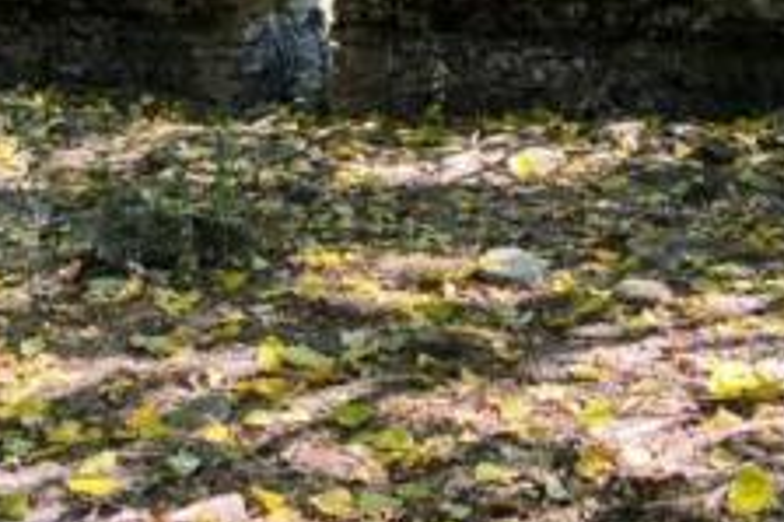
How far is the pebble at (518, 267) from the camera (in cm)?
499.2
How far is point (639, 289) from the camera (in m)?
4.656
